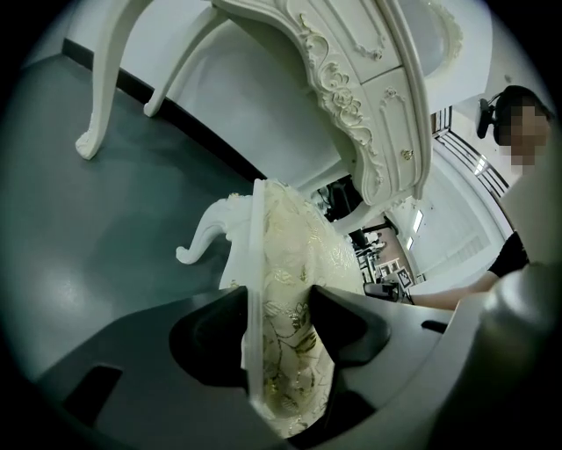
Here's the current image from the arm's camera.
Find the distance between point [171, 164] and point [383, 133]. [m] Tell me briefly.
It comes to 0.741 m.
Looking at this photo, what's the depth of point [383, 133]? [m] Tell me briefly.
It's 0.241 m away.
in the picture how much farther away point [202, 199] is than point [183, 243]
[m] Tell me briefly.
About 0.125 m further away.
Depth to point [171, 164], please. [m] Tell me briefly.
That's 0.442 m.
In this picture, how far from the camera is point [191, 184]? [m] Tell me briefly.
About 0.500 m.
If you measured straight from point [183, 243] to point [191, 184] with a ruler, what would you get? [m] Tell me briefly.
My estimate is 0.266 m.
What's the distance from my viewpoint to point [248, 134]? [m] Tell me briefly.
Looks like 0.614 m.
